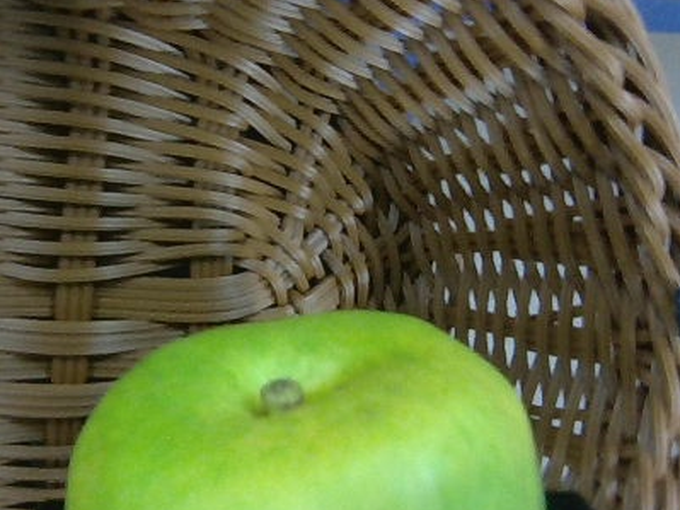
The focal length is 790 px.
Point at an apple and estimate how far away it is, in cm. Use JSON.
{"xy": [314, 478], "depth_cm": 11.6}
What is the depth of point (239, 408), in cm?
13.0
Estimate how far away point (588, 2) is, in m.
0.142
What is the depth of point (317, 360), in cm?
13.9
